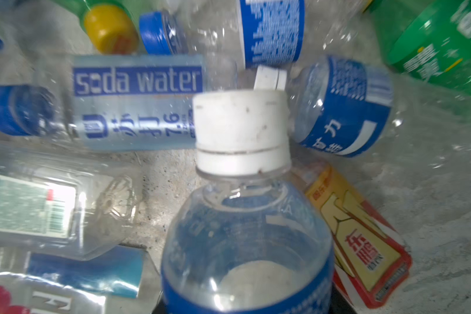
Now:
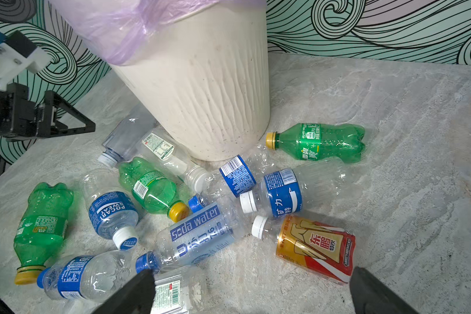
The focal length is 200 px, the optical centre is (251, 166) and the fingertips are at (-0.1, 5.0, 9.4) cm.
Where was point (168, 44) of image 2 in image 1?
out of view
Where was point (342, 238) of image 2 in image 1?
[396, 258]
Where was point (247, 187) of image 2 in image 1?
[278, 59]
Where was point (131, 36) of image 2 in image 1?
out of view
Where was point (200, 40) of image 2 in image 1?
out of view
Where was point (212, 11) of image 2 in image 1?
out of view
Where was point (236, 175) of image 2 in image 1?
[270, 18]
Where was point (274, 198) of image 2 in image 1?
[326, 114]
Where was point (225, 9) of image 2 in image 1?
out of view
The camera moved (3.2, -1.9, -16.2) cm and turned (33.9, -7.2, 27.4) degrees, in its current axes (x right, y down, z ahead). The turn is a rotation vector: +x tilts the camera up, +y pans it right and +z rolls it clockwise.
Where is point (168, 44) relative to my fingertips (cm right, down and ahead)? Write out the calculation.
Match in image 1: out of view, so can't triangulate
Estimated depth ≈ 20.6 cm
Right of the camera ≈ -8.7 cm
Down from the camera ≈ -11.8 cm
From the fingertips = (right, down, depth) - fingertips = (-8.7, -11.8, 20.6) - (-0.1, 5.0, 9.4) = (-8.6, -16.8, 11.2) cm
Between the fingers? no
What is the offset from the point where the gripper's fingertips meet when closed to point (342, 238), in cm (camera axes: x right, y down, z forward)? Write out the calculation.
Match in image 1: (396, 258)
Lens distortion: small
With the camera's turn undone = (396, 258) rotated by (-33.9, 7.2, -27.4) degrees = (619, 338)
Shift in x = 619 - 342 = 277 px
Pixels from centre = 619 - 251 = 368 px
Depth = (focal length · move right - pixels from centre · move ahead) / shift = (200 · 3.2 - 368 · (-16.2)) / 277 = (640 - (-5961.6)) / 277 = 6601.6 / 277 = 23.8 cm
Right of the camera ≈ 10.8 cm
Down from the camera ≈ 8.1 cm
From the fingertips = (right, down, depth) - fingertips = (10.8, 8.1, 23.8) - (-0.1, 5.0, 9.4) = (10.9, 3.1, 14.4) cm
Between the fingers? no
